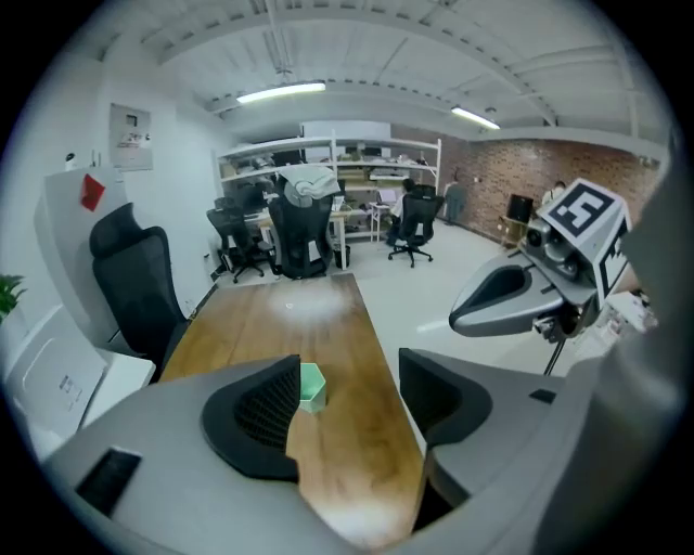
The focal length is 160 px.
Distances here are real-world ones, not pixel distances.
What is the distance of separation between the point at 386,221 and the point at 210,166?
307.8 centimetres

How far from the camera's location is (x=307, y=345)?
1.237 ft

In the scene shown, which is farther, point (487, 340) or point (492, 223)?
point (492, 223)

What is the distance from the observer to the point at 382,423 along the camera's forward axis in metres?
0.221

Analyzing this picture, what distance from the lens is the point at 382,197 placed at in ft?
8.358

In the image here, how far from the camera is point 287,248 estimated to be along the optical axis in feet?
3.958

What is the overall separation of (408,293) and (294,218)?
1.349 meters

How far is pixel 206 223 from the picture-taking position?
6.068 feet

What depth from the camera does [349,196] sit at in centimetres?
294.8

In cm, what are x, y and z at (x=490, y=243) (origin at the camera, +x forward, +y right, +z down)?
(302.8, 326.7, -68.3)

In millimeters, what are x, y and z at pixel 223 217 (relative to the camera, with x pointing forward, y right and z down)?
(1600, -1450, -655)

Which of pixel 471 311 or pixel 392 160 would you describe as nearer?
pixel 471 311

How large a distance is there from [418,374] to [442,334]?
143.7 cm

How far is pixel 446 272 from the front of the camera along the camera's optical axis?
202.4cm

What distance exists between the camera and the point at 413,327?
1.300 meters

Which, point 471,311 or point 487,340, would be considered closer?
point 471,311

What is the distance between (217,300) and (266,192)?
2544 millimetres

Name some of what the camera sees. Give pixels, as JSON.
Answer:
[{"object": "white cabinet", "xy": [65, 234]}, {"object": "red diamond sticker", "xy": [93, 193]}, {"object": "wall notice", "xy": [130, 134]}]
